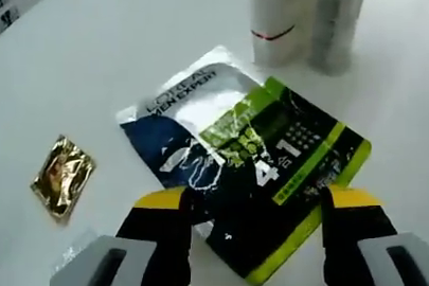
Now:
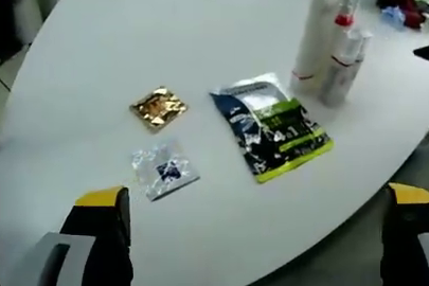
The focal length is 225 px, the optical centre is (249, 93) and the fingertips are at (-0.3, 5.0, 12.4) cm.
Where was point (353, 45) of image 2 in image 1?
out of view
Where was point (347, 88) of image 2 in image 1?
[352, 34]
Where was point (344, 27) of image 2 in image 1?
out of view
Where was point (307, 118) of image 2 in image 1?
[306, 109]
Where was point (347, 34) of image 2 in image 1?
out of view
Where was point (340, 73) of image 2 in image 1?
[343, 7]
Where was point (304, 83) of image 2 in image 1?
[279, 45]
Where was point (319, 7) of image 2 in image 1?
out of view
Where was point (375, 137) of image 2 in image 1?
[420, 102]
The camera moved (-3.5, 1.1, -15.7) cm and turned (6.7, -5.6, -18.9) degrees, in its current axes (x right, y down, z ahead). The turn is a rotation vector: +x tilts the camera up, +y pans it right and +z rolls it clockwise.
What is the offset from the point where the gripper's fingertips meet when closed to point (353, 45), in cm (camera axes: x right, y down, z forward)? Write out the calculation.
Match in image 1: out of view, so can't triangulate
Depth ≈ 26.8 cm
Right of the camera ≈ 13.7 cm
Down from the camera ≈ -6.4 cm
From the fingertips = (right, down, depth) − fingertips = (13.7, -6.4, 26.8) − (-0.3, 5.0, 12.4) = (14.0, -11.4, 14.4) cm
Between the fingers? no
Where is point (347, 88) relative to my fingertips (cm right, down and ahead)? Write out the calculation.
Match in image 1: (352, 34)
Lens distortion: large, but it has little effect on this depth
With the camera's turn undone = (352, 34) rotated by (-6.7, 5.6, 18.9) degrees = (388, 100)
Parallax in x = 388 − 347 = 41 px
Pixels from centre = 388 − 249 = 139 px
Depth = (focal length × move right − pixels from centre × move ahead) / parallax = (225 × (-3.5) − 139 × (-15.7)) / 41 = (-787.5 − (-2182.3)) / 41 = 1394.8 / 41 = 34.0 cm
Right of the camera ≈ 16.0 cm
Down from the camera ≈ -0.9 cm
From the fingertips = (right, down, depth) − fingertips = (16.0, -0.9, 34.0) − (-0.3, 5.0, 12.4) = (16.3, -5.9, 21.6) cm
Between the fingers? no
